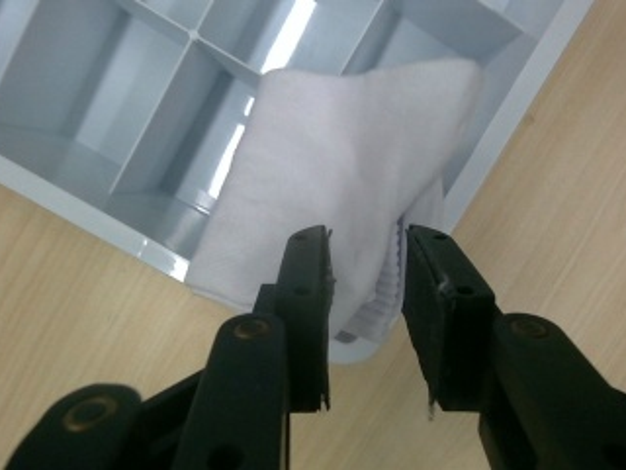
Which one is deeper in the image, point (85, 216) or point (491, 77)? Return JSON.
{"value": "point (491, 77)"}
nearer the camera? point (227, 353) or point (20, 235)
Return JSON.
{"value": "point (227, 353)"}
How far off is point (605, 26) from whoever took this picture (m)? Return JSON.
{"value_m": 0.226}
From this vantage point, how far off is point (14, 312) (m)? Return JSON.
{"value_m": 0.243}
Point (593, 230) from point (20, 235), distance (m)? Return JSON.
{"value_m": 0.326}
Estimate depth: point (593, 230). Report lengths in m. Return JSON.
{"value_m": 0.240}
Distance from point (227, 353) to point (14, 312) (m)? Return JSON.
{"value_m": 0.239}
